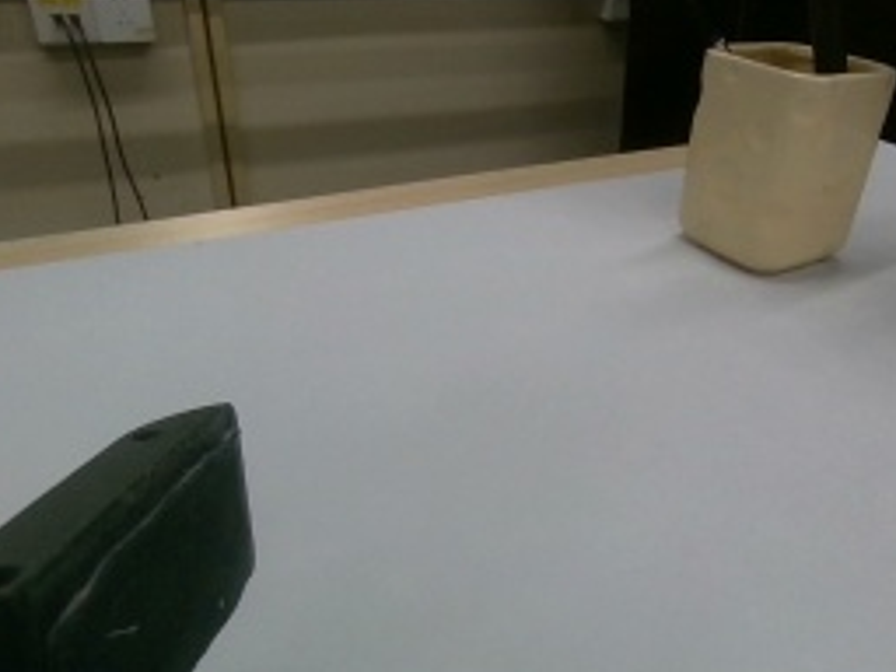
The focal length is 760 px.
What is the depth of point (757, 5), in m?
1.379
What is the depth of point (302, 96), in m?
1.496
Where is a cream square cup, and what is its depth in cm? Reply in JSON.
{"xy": [782, 145], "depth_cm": 38.5}
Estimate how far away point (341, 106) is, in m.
1.549
